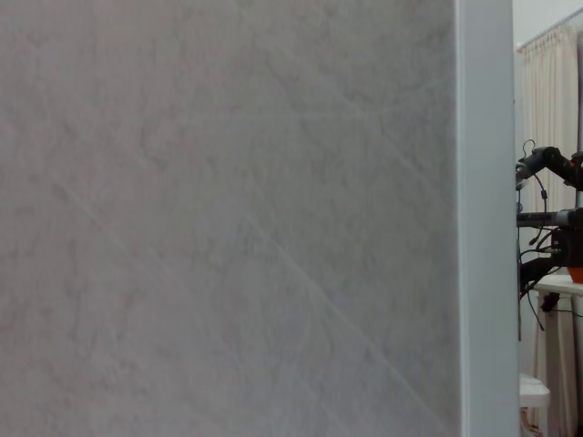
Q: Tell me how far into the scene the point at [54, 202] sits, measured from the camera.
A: 51 cm.
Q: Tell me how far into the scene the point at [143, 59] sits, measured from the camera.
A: 52 cm.
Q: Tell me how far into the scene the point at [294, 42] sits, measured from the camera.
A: 54 cm.
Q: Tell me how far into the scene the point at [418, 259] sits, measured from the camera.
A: 55 cm.
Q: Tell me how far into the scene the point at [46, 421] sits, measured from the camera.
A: 51 cm.
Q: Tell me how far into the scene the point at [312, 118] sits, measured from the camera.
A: 54 cm.
